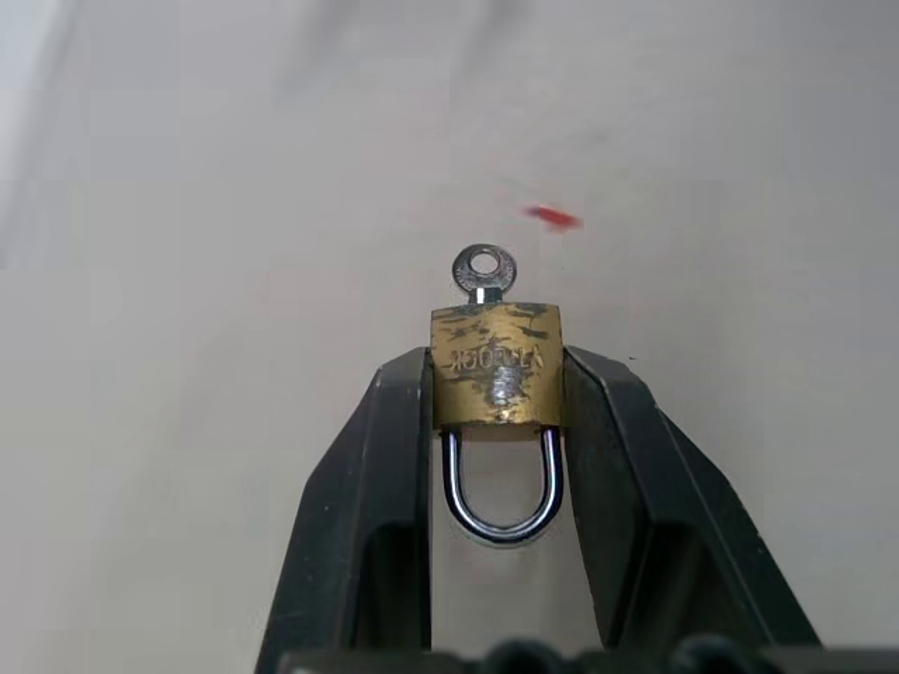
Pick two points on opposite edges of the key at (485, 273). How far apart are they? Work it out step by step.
Physical size: about 1.3 cm
Opposite edges: (453, 273), (516, 273)
Apparent size = 516 - 453 = 63 px
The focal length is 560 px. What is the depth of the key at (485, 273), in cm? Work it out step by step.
Distance = focal length * physical size / apparent size = 560 * 1.3 / 63 = 11.6 cm
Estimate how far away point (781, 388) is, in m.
0.11
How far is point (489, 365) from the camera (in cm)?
9.1
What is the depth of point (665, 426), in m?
0.07
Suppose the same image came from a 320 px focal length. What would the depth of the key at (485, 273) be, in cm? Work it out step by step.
Distance = focal length * physical size / apparent size = 320 * 1.3 / 63 = 6.6 cm
